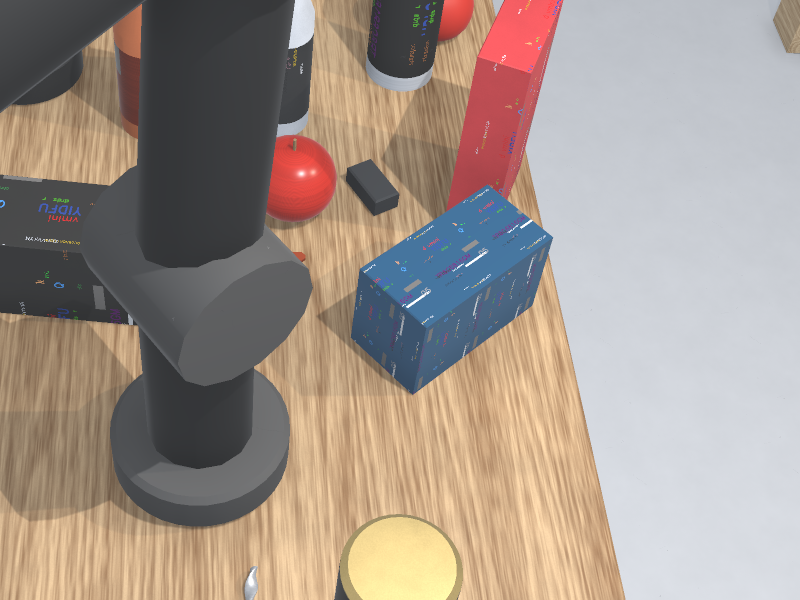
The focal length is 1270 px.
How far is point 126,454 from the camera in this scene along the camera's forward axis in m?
0.797

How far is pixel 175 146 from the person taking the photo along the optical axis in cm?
58.8

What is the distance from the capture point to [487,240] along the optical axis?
880 mm

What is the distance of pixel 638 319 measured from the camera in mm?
2147

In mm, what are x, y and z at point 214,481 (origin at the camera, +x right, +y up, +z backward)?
(-115, -113, -792)

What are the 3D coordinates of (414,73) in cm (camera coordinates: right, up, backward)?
(1.2, 19.0, -106.8)

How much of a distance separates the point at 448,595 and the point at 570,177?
5.706 feet

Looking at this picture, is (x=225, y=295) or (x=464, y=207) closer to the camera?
(x=225, y=295)

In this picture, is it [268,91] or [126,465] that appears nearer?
[268,91]

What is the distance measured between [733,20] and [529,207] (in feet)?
6.044

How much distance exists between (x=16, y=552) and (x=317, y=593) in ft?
0.615

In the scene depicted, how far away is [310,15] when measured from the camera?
3.133ft

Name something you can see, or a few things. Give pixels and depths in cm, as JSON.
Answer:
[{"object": "box", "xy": [448, 287], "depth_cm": 85.1}]

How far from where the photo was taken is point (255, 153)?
60.2cm

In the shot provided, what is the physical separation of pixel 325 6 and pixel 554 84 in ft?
4.631

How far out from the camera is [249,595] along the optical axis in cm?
77.8

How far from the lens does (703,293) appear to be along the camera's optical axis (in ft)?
7.214

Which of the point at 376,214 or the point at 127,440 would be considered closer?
the point at 127,440
